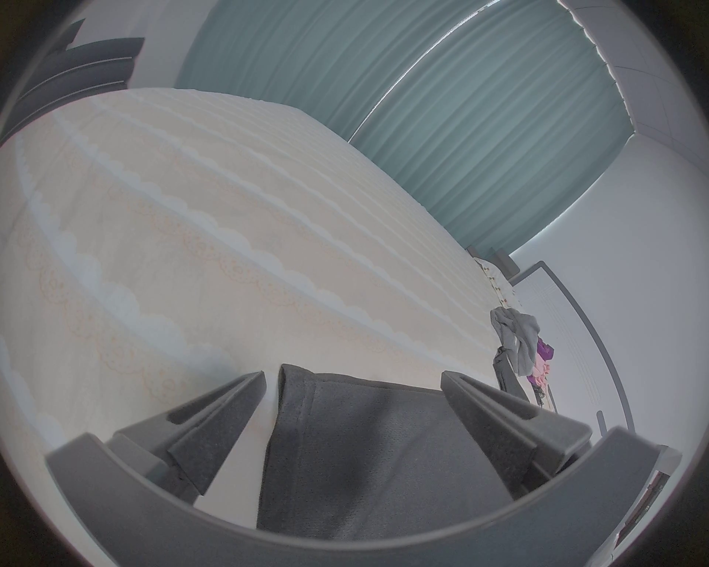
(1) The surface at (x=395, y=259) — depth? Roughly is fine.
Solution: ~11 inches
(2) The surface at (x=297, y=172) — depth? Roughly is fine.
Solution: ~10 inches
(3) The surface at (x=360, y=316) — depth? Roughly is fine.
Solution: ~7 inches
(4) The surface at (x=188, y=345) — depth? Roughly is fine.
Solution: ~3 inches
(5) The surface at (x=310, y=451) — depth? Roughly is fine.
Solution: ~3 inches
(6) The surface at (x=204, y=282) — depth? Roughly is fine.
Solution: ~4 inches
